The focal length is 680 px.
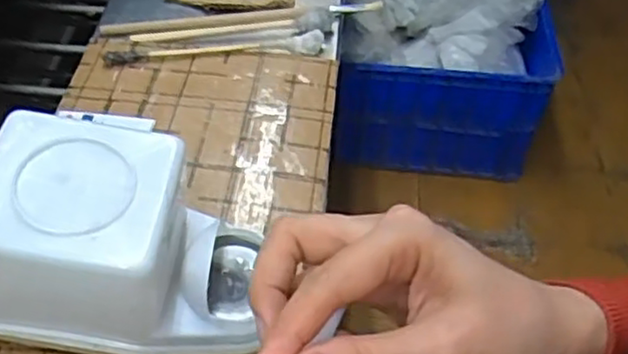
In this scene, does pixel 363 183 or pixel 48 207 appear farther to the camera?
pixel 363 183

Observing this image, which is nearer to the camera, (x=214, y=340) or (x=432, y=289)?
(x=432, y=289)

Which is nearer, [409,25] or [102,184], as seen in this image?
[102,184]

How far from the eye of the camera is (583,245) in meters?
1.556

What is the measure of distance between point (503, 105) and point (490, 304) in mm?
1195

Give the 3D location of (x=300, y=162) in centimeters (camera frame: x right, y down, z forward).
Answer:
(-1.1, -1.2, 53.7)

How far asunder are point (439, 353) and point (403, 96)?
1169mm

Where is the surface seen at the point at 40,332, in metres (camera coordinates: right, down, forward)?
(-0.165, 0.093, 0.405)

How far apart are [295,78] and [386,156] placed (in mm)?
949

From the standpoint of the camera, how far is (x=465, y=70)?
1.326 meters

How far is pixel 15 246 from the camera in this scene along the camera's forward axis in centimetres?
33.8

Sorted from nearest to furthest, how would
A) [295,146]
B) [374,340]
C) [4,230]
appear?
[374,340], [4,230], [295,146]

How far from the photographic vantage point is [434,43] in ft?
4.511

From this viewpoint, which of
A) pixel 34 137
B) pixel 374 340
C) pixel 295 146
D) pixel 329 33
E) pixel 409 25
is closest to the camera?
pixel 374 340

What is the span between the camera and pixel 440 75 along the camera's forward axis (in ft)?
4.359

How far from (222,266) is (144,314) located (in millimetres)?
67

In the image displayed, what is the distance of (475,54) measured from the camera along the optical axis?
1347 millimetres

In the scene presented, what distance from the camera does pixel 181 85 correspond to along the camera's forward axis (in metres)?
0.582

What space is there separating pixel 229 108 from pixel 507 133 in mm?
1008

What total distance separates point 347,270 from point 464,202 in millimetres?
1367

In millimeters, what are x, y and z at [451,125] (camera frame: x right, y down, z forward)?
(287, -110, 1450)

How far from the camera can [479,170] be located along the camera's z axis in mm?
1551

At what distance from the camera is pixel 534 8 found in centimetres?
143.6
